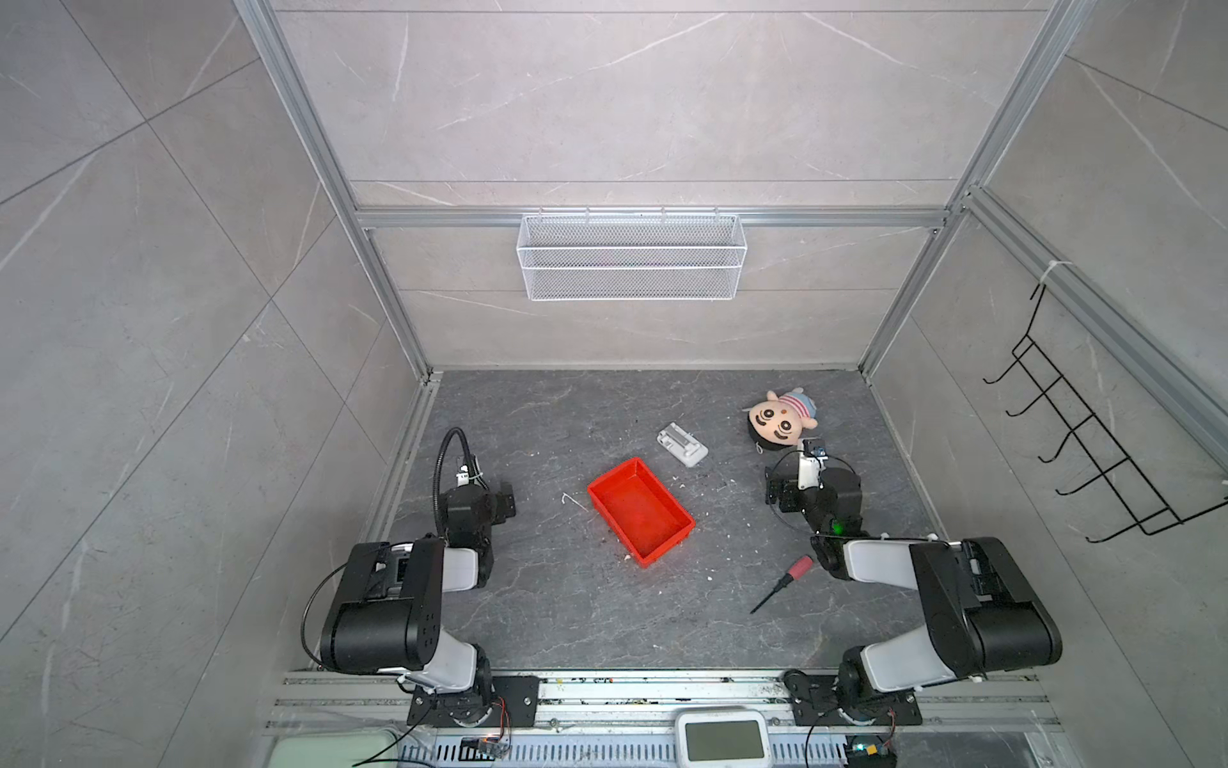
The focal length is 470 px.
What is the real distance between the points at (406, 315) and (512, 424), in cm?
37.5
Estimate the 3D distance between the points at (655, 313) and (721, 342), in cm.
19.6
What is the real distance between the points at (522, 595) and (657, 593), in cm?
25.1
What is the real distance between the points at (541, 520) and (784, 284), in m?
0.765
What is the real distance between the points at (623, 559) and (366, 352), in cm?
71.4
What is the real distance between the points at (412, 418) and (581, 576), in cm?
62.9
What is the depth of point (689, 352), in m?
1.241
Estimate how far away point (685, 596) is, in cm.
86.0
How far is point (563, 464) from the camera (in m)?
1.044
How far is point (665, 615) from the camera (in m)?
0.841
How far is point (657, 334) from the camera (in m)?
1.198
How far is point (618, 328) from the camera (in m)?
1.181
